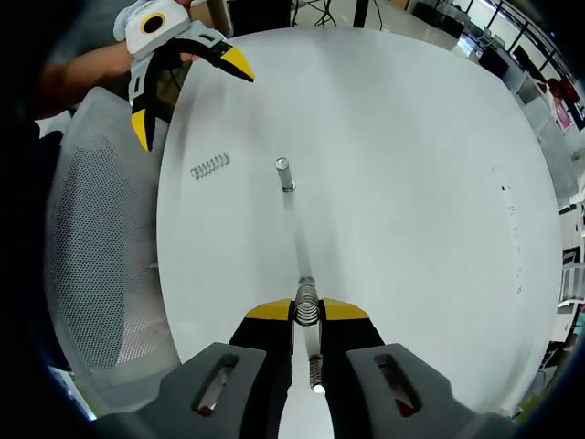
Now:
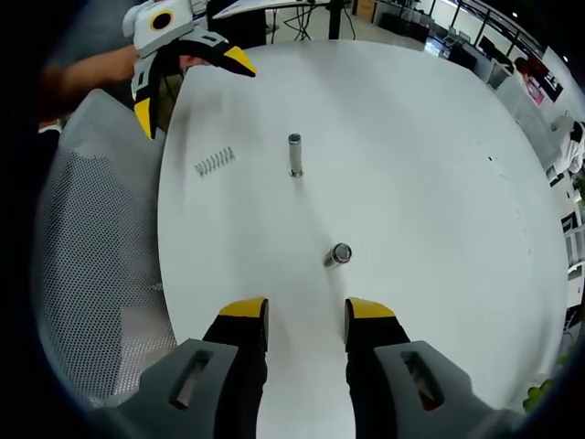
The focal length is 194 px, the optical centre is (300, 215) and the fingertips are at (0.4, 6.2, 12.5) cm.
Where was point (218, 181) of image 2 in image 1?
[213, 187]
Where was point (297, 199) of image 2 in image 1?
[286, 214]
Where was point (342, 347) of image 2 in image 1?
[317, 349]
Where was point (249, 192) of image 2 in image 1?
[240, 203]
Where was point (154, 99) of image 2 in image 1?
[150, 107]
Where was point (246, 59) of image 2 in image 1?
[244, 63]
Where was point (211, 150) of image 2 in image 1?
[208, 154]
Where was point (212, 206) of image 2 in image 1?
[206, 212]
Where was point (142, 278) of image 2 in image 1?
[140, 261]
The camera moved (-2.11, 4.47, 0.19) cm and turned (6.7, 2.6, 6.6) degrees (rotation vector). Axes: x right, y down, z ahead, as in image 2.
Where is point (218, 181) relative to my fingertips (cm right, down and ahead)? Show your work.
Same point in image 1: (213, 187)
Lens distortion: small
With the camera's turn undone = (213, 187) rotated by (-6.7, -2.6, -6.6) degrees = (201, 220)
Parallax in y = 220 - 181 = 39 px
Pixels from centre = 220 - 215 = 5 px
Depth = (focal length × move down - pixels from centre × move ahead) / parallax = (194 × 4.47 - 5 × 0.19) / 39 = (867.18 - 0.95) / 39 = 866.23 / 39 = 22.2 cm
Right of the camera ≈ -10.1 cm
Down from the camera ≈ -4.2 cm
From the fingertips = (right, down, depth) - fingertips = (-10.1, -4.2, 22.2) - (0.4, 6.2, 12.5) = (-10.5, -10.4, 9.7) cm
Is that point where the fingertips would close? no
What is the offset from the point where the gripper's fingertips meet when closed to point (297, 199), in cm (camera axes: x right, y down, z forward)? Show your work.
Same point in image 1: (286, 214)
Lens distortion: small
With the camera's turn undone = (286, 214) rotated by (-6.7, -2.6, -6.6) degrees = (278, 239)
Parallax in y = 239 - 199 = 40 px
Pixels from centre = 239 - 215 = 24 px
Depth = (focal length × move down - pixels from centre × move ahead) / parallax = (194 × 4.47 - 24 × 0.19) / 40 = (867.18 - 4.56) / 40 = 862.62 / 40 = 21.6 cm
Right of the camera = (x - centre x) × depth / focal length = (297 - 300) × 21.6 / 194 = -0.3 cm
Down from the camera = (y - centre y) × depth / focal length = (199 - 215) × 21.6 / 194 = -1.8 cm
From the fingertips = (right, down, depth) - fingertips = (-0.3, -1.8, 21.6) - (0.4, 6.2, 12.5) = (-0.7, -8.0, 9.1) cm
Is that point where the fingertips would close? no
